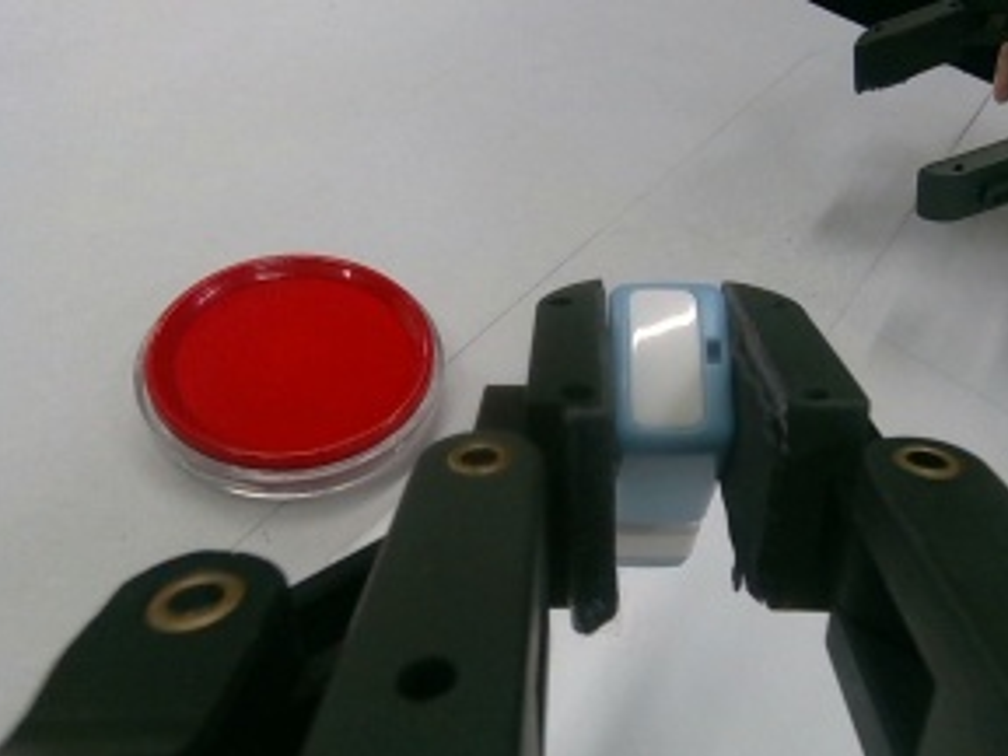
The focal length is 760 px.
Seen from the camera, the desk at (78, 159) lies at a depth of 25.7 cm.
Seen from the camera, the small pale-blue block lies at a depth of 10.1 cm.
Seen from the camera, the round red dish lies at a depth of 20.8 cm.
To fit around the round red dish, the fingers should spread 7.4 cm.
Measured point to point, the round red dish at (288, 372) and the desk are 13.0 cm apart.
